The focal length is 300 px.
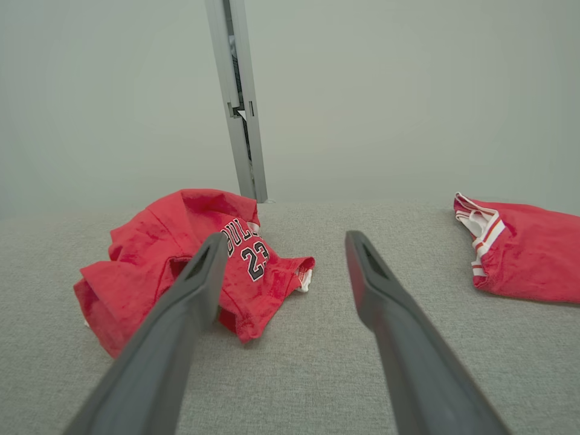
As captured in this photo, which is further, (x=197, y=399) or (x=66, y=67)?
(x=66, y=67)

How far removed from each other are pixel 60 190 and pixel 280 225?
2.768 ft

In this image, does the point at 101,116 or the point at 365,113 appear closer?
the point at 365,113

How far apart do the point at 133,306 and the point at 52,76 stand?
0.85 m

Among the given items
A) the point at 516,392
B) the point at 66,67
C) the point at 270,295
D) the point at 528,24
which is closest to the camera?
the point at 516,392

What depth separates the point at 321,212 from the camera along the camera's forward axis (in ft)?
1.52

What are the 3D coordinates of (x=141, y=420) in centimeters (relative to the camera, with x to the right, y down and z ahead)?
(-2.7, 3.6, 5.2)

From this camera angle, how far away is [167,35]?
0.66 meters

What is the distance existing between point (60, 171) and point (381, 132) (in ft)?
3.01

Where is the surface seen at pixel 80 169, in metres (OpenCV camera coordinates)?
(-0.617, -0.141, 0.842)

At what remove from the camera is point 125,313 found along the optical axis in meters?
0.19

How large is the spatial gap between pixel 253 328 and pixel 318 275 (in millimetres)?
104

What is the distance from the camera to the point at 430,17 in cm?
60.0

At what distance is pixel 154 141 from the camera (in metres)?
0.78

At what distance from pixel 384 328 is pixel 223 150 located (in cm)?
75.3

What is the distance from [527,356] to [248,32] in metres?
0.71

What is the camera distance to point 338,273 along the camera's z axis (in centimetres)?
32.5

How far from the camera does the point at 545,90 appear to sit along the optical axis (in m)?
0.65

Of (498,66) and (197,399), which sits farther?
(498,66)

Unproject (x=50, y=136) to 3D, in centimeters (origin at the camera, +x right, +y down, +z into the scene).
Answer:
(-67.8, -23.1, 80.0)

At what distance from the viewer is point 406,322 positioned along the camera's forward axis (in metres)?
0.07

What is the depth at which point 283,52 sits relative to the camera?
65.3 centimetres

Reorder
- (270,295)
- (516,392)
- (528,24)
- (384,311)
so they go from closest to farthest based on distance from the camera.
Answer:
1. (384,311)
2. (516,392)
3. (270,295)
4. (528,24)
